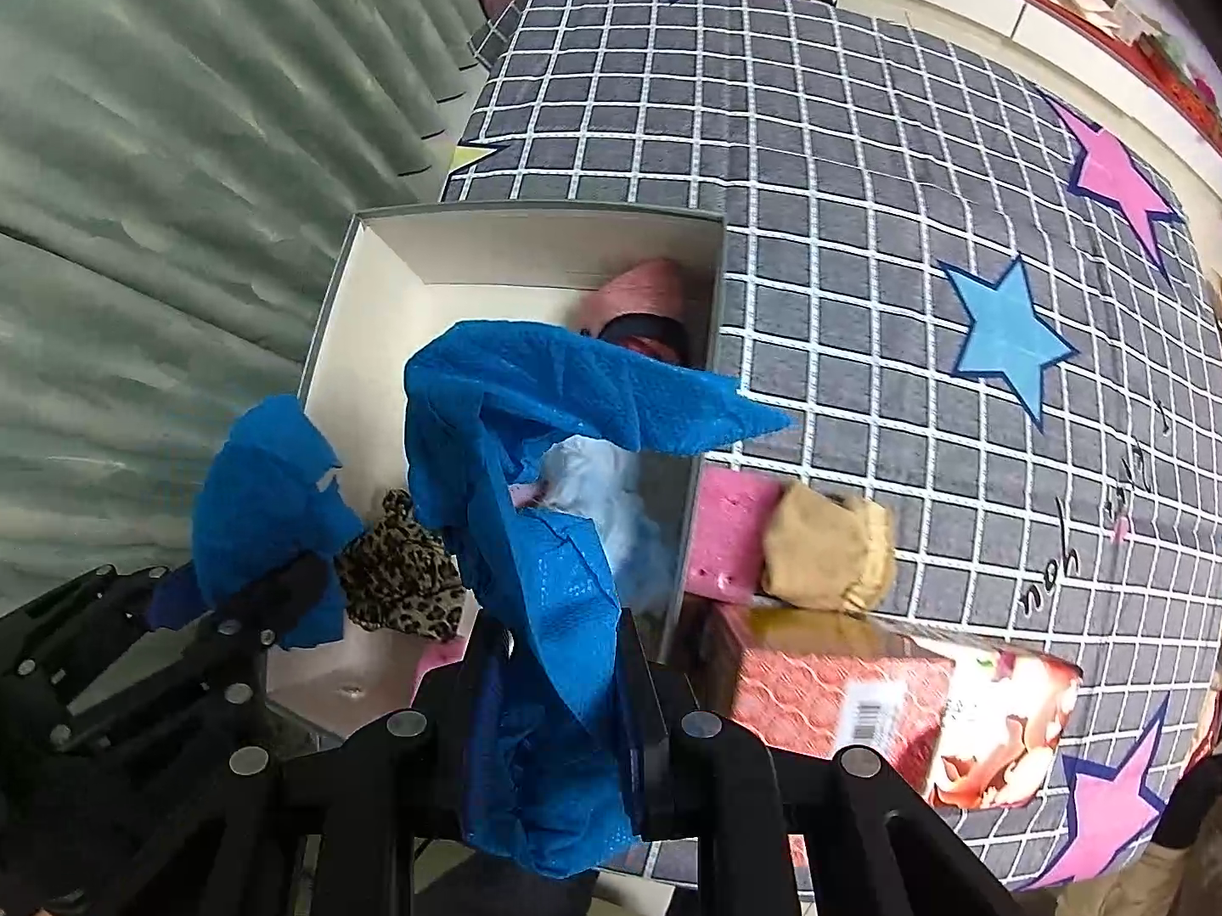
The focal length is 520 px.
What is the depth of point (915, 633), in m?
0.209
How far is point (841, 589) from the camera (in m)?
0.238
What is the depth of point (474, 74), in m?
1.028
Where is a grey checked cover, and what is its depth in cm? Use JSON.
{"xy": [847, 165], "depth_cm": 28.2}
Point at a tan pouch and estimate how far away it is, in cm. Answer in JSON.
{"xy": [826, 551], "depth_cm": 23.8}
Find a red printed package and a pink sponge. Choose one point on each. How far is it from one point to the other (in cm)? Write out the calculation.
Red printed package: pixel (890, 708), depth ≈ 12.8 cm
Pink sponge: pixel (729, 530), depth ≈ 26.5 cm
Gap in the image plane ≈ 4.8 cm
Depth gap = 26.5 - 12.8 = 13.7 cm
Distance = √(gap in the image plane² + depth gap²) = √(4.8² + 13.7²) = 14.5 cm
